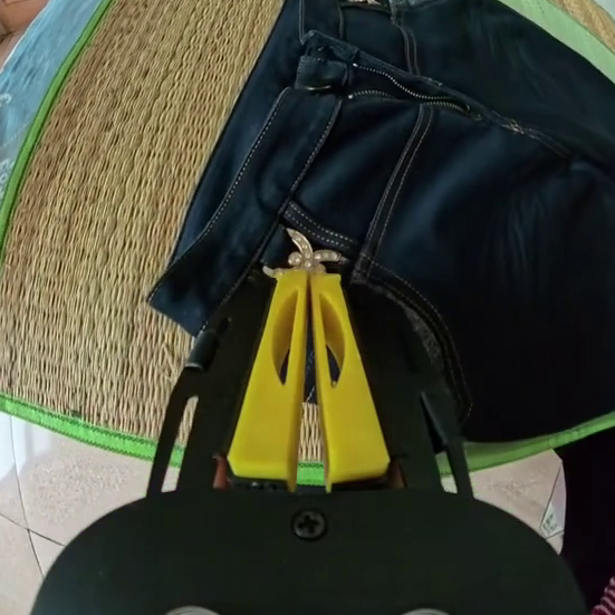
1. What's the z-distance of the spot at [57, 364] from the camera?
That's 0.198m.
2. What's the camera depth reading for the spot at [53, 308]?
Roughly 0.201m from the viewpoint.
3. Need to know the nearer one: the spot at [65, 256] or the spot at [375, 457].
The nearer one is the spot at [375, 457].
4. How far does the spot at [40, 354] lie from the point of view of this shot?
0.196m or so.
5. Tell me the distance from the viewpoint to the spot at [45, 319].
It's 0.199m away.
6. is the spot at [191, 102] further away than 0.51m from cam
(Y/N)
N.
